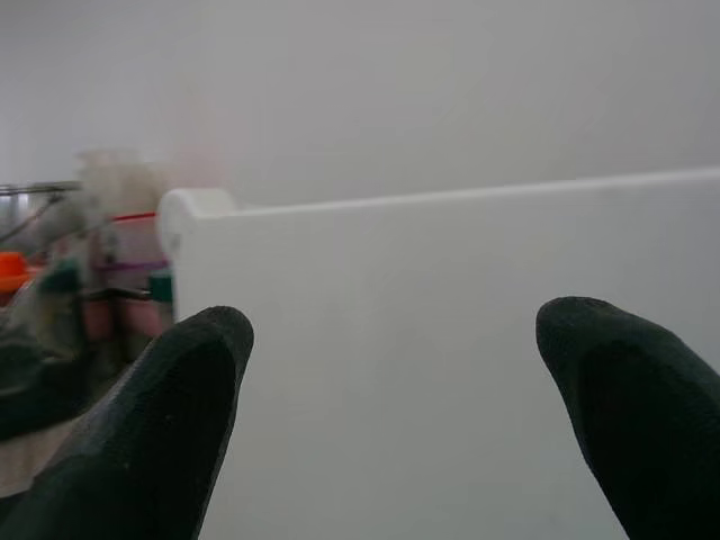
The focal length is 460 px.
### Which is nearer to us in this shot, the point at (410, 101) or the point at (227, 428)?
The point at (227, 428)

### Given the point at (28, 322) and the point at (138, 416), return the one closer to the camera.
The point at (138, 416)

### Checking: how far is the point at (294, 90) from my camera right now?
883 mm

